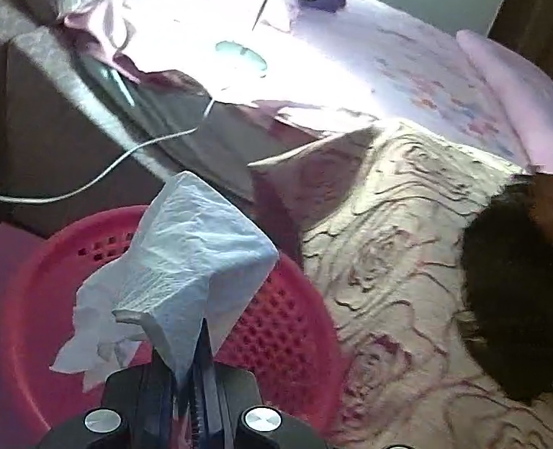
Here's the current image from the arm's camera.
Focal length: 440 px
Check whether the camera can see a bed. Reply YES or NO. YES.
Can the camera see the red basket right now? Reply YES or NO. YES.
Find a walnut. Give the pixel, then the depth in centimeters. Not in frame.
